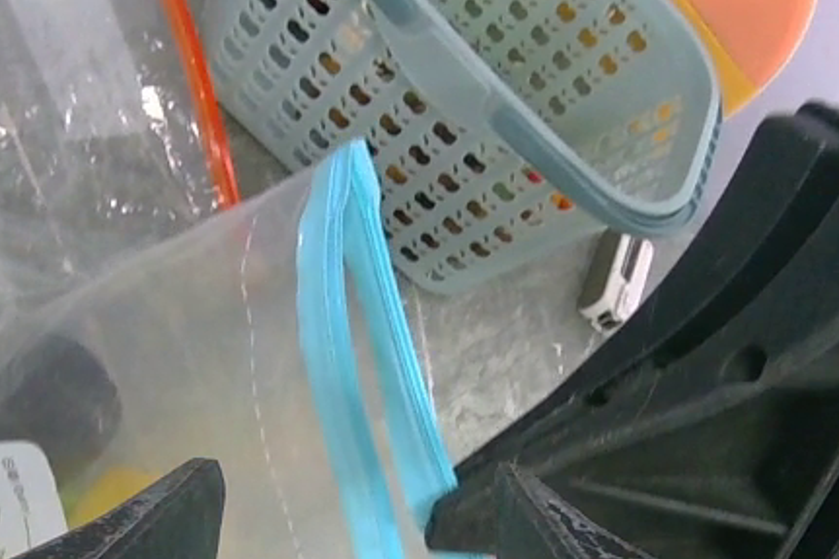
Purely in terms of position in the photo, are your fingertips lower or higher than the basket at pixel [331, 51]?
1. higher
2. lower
2
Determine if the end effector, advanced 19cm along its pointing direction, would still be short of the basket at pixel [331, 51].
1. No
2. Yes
2
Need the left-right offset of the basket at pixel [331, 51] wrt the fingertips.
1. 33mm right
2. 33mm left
2
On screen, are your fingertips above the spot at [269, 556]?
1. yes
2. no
1
